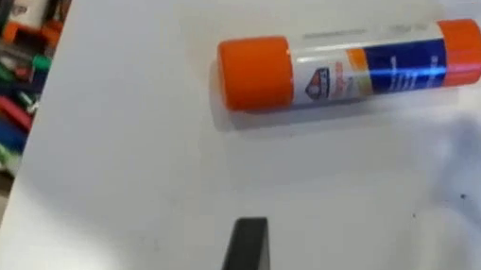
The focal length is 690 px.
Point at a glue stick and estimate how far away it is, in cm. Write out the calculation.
Location: (309, 69)
Opposite edges: (348, 30), (355, 98)
Size in the image = √((355 − 348)² + (98 − 30)²) = 68 px
Actual size ≈ 2.6 cm
Distance from the camera = focal length × actual size ÷ size in the image = 690 × 2.6 ÷ 68 = 26.4 cm
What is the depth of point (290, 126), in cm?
29.0
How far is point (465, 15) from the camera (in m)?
0.306
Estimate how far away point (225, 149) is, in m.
0.285
